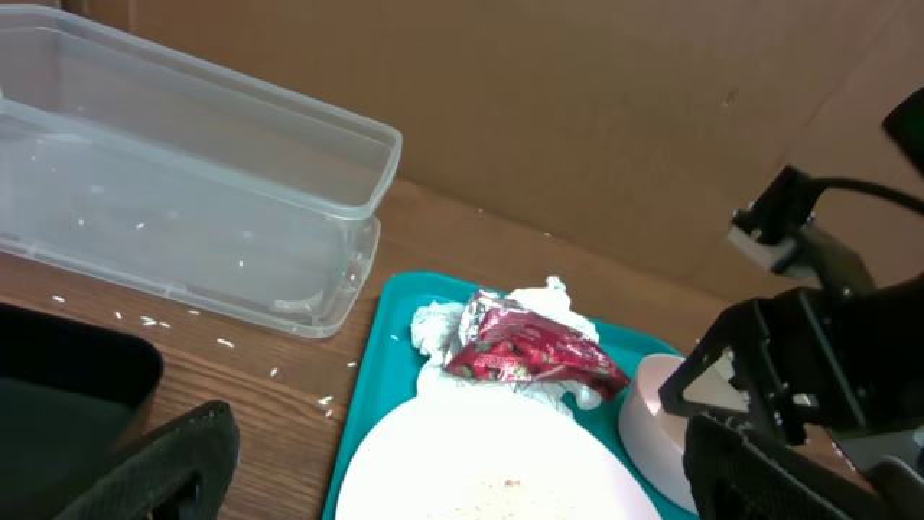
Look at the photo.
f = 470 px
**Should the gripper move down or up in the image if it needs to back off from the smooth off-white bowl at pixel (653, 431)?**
up

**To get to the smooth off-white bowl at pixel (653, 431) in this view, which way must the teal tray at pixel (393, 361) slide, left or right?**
right

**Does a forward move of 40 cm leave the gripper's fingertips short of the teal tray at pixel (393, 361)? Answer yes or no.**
no

